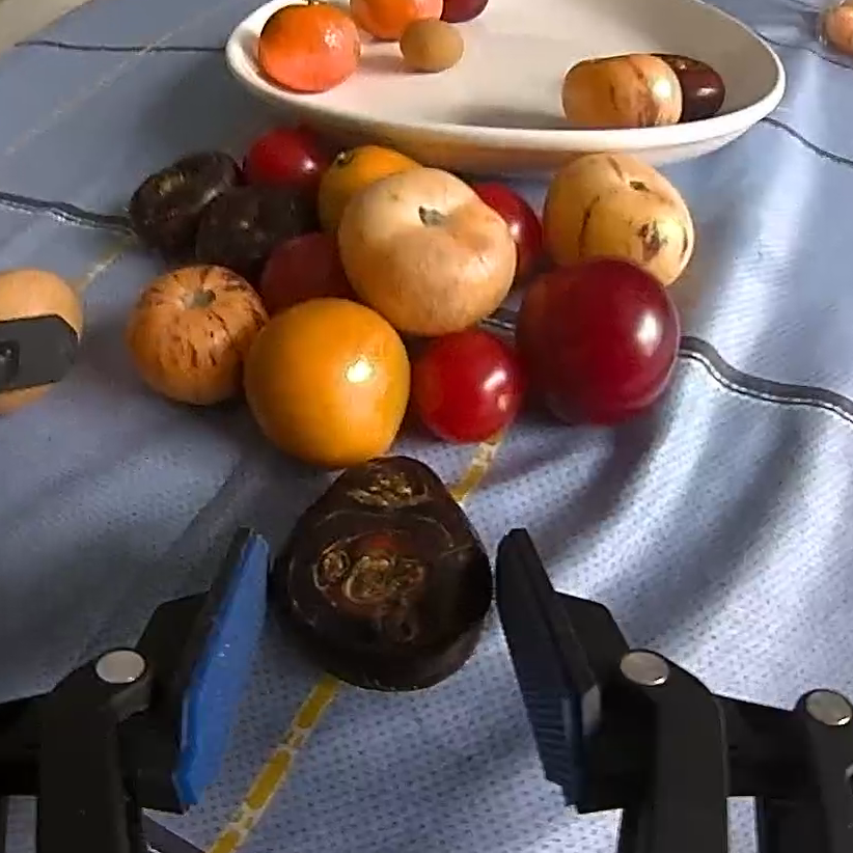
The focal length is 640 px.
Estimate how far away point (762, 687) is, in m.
0.108
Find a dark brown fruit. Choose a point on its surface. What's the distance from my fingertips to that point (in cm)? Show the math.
Where the fingertips would meet: pixel (384, 565), depth ≈ 12.9 cm
Dark brown fruit: pixel (383, 578), depth ≈ 11.5 cm
Ahead = object depth − fingertip depth = 11.5 − 12.9 = -1.4 cm
Right of the fingertips ≈ 0.0 cm
Down from the fingertips ≈ -0.2 cm
Distance = √(ahead² + right² + down²) = √((-1.4)² + 0.0² + (-0.2)²) = 1.4 cm
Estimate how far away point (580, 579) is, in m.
0.130
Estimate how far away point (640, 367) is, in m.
0.135
